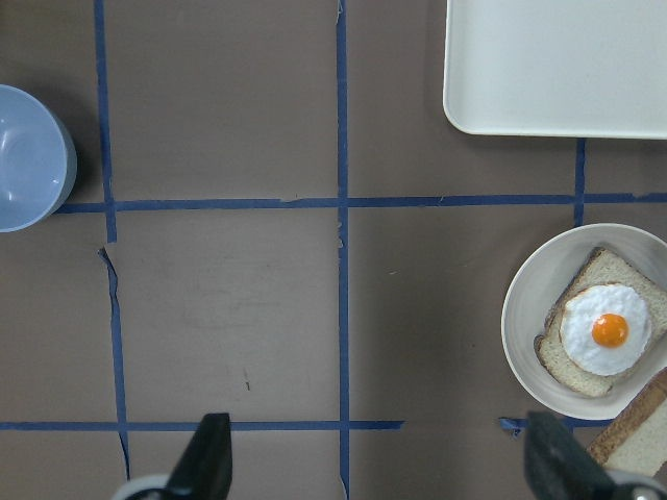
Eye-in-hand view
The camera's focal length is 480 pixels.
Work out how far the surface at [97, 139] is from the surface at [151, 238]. 11.3 cm.
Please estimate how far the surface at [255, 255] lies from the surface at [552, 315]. 30.7 cm.
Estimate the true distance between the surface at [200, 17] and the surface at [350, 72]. 15.8 cm.
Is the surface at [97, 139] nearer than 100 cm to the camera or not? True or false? True.
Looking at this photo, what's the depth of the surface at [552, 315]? 48.6 cm.
